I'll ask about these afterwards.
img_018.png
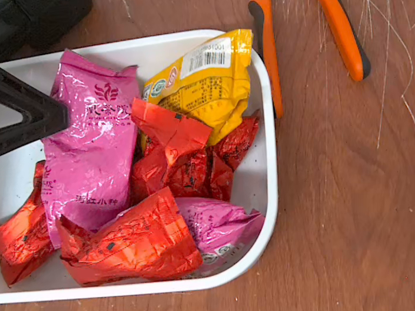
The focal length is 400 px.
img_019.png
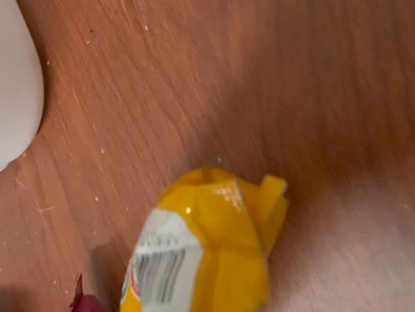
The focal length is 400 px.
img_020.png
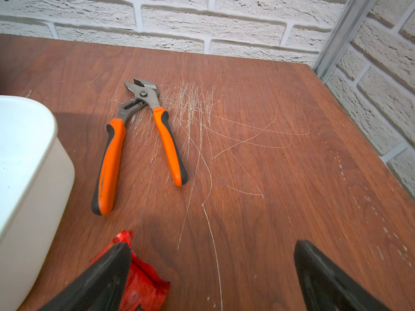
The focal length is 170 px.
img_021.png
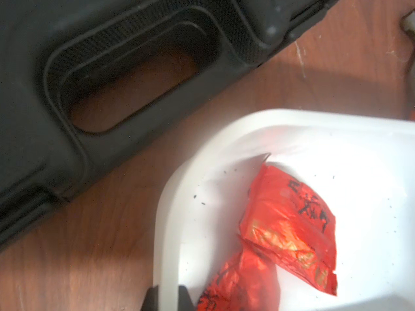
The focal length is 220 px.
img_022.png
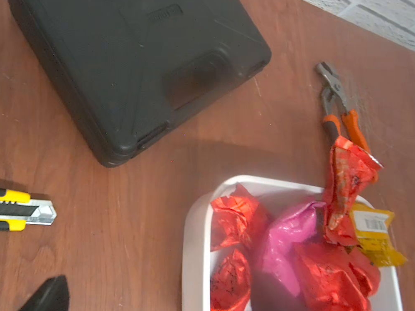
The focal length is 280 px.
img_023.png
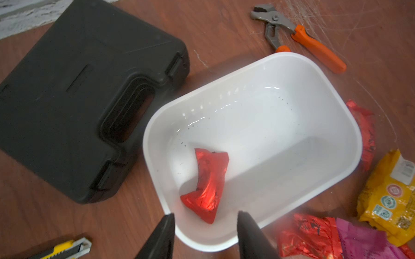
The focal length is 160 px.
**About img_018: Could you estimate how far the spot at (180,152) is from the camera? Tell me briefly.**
About 24.9 centimetres from the camera.

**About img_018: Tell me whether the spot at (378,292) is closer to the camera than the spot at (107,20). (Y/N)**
Y.

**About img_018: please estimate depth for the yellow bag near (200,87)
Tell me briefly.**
About 26.0 centimetres.

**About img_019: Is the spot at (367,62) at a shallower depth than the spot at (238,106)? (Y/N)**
Y.

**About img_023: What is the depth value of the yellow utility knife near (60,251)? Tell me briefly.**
That's 20.8 centimetres.

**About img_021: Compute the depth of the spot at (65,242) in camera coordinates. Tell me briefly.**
Its depth is about 11.4 centimetres.

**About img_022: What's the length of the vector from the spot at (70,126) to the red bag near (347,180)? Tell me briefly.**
That's roughly 28.4 centimetres.

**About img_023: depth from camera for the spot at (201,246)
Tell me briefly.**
16.2 centimetres from the camera.

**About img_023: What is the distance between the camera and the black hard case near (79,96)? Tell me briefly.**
Close to 20.1 centimetres.

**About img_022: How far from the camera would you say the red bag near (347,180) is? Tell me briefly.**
Roughly 31.1 centimetres from the viewpoint.

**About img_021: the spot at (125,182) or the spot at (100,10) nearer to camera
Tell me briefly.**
Should be the spot at (100,10).

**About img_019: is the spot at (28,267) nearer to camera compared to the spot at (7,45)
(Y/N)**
N.

